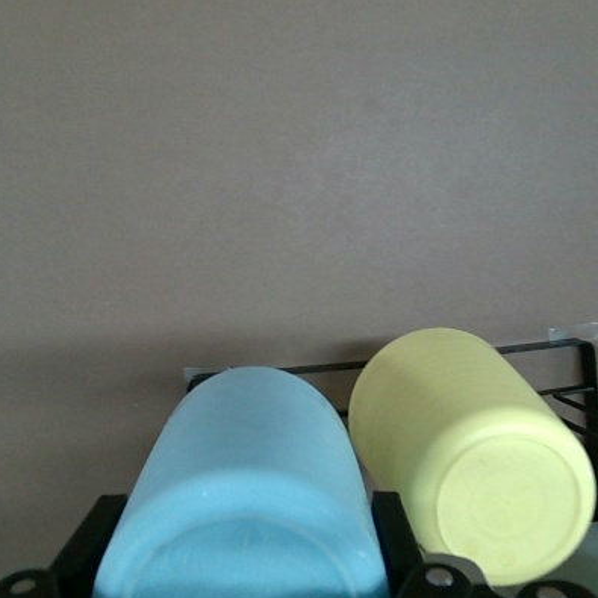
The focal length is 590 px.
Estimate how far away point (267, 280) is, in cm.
33.3
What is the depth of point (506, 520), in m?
0.181
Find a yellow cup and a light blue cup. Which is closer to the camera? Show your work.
Yellow cup: at (453, 432), depth ≈ 18.1 cm
Light blue cup: at (244, 547), depth ≈ 11.2 cm
Compare the depths: 11.2 < 18.1
Answer: light blue cup
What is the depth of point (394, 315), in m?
0.339
